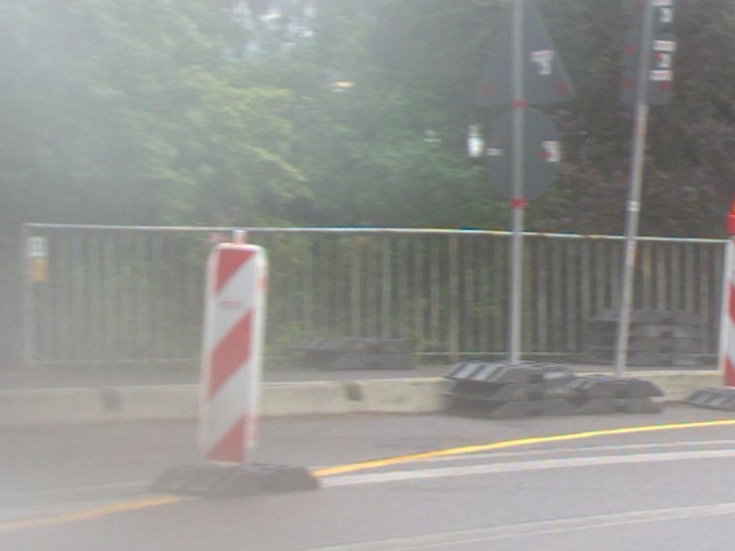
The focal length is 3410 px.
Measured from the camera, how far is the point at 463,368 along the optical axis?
25130 millimetres

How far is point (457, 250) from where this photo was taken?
29.8 meters

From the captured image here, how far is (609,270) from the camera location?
99.8ft

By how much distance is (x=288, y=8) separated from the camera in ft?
117

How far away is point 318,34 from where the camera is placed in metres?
35.9

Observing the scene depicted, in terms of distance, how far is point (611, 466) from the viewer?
1832 cm

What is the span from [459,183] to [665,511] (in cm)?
1242

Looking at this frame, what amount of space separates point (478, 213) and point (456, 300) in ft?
2.54

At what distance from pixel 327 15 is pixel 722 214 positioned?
4.78 meters

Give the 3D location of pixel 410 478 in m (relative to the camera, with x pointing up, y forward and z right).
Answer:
(-1.02, 17.29, 0.22)

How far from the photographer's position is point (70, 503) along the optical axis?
15.7 metres

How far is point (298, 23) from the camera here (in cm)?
3591

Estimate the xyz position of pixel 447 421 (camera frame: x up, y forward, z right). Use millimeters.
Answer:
(-886, 20937, 486)

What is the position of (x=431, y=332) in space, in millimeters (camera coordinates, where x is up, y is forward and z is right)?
(-476, 28332, 532)

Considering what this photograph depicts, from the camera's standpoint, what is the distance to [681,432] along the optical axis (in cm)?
2086
